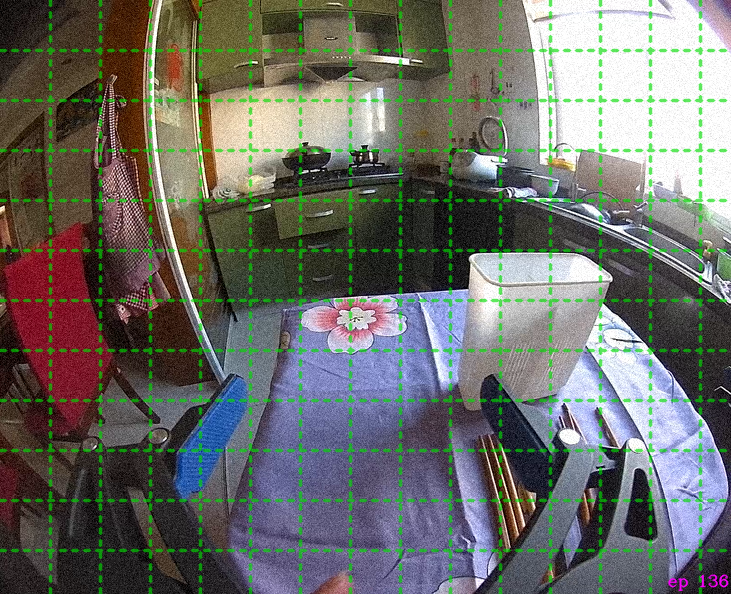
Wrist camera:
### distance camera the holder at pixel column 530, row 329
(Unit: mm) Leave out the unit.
212

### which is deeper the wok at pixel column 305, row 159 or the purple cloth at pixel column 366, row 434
wok

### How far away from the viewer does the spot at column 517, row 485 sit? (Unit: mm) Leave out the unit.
186

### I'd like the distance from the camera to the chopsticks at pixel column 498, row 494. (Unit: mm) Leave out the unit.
184

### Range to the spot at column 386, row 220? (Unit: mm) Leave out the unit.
1737

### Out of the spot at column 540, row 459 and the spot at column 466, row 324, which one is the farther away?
spot at column 466, row 324

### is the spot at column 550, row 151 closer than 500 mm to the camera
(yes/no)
No.

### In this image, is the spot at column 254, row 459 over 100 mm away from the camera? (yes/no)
Yes.

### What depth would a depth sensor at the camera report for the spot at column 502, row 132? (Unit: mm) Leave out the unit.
1262

